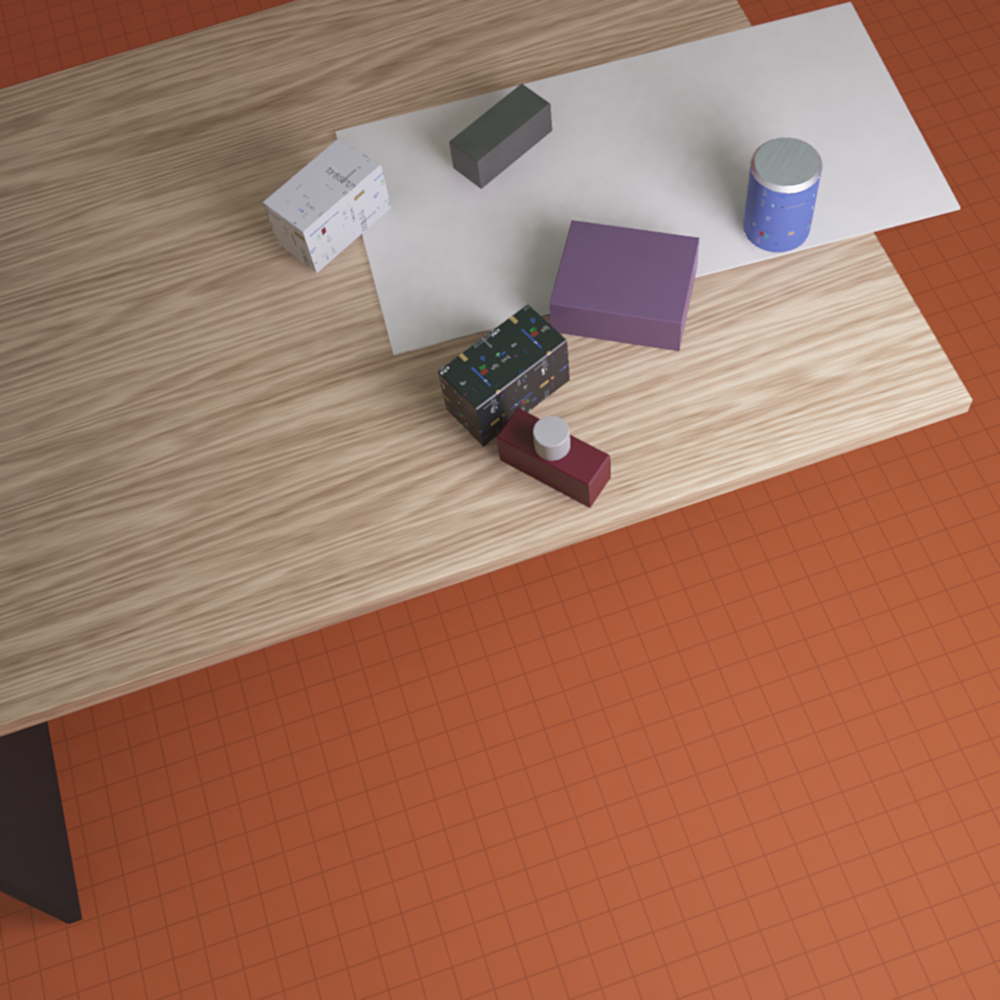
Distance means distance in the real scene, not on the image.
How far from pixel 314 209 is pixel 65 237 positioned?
0.33m

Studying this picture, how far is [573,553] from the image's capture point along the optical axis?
82.78 inches

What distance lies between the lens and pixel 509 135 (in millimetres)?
1540

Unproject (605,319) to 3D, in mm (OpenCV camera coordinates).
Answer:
(111, -190, 1423)

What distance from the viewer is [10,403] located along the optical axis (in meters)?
1.49

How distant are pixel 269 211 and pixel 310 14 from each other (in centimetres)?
37.6

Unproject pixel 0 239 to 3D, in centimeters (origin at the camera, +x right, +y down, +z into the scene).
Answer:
(-59.0, -30.8, 159.6)

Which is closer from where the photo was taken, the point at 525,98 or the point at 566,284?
the point at 566,284

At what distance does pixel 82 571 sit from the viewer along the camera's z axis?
1.39 meters

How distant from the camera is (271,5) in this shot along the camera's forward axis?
2.71m

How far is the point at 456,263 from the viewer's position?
59.93 inches

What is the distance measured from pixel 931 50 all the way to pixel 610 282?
4.646 feet

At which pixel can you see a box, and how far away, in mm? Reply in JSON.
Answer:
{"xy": [505, 374], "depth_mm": 1361}

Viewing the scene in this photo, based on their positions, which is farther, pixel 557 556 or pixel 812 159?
pixel 557 556

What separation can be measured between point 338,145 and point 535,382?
37.5 cm

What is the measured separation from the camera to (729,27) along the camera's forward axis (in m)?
1.66

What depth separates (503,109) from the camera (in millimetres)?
1559

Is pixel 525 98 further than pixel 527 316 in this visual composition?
Yes
